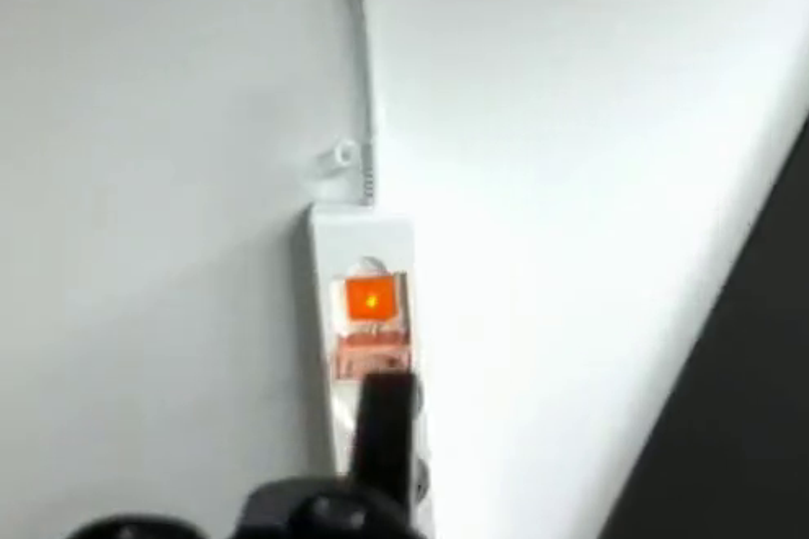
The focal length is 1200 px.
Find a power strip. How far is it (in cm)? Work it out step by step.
Location: (362, 242)
Endpoints: (320, 374), (423, 366)
Apparent span = √((423 - 320)² + (374 - 366)²) = 103 px
Real span ≈ 4.7 cm
Distance from the camera = focal length × real span / apparent span = 1200 × 4.7 / 103 = 54.8 cm
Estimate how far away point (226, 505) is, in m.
0.60
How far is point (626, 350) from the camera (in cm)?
58.0
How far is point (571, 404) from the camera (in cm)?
58.9
